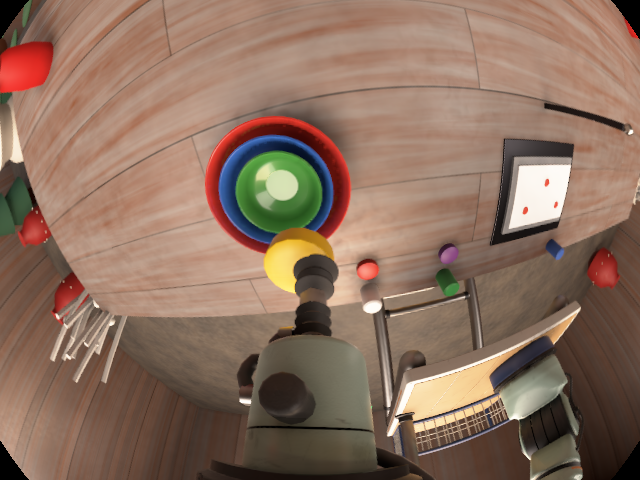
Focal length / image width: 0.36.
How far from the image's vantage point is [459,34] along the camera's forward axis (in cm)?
18.8

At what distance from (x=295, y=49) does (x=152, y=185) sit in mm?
317

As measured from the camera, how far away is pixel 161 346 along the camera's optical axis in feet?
6.974

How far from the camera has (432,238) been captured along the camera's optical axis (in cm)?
37.4

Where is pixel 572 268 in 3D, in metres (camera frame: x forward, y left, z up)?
(1.519, -3.094, -0.349)

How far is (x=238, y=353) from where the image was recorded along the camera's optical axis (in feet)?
6.646

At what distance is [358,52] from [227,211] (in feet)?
0.904

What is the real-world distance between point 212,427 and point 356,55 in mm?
5731

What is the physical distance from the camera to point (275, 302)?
45.8 centimetres

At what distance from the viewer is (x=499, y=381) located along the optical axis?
0.295 metres

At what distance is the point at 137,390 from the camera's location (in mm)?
2384

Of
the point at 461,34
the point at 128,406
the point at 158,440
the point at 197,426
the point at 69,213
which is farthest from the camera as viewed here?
the point at 197,426

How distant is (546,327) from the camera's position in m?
0.267

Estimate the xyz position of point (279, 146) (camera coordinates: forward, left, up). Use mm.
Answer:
(271, 52, 119)

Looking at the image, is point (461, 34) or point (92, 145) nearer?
point (461, 34)

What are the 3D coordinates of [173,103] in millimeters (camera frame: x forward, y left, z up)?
(247, 219, 204)

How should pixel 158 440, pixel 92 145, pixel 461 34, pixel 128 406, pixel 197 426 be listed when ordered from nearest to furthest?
pixel 461 34 < pixel 92 145 < pixel 128 406 < pixel 158 440 < pixel 197 426

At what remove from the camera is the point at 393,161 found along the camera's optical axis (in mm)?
305

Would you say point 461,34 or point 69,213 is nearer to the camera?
point 461,34

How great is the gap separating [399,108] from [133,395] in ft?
15.501

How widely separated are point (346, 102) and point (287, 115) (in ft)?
0.264

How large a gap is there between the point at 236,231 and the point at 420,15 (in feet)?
1.368

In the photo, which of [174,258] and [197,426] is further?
[197,426]
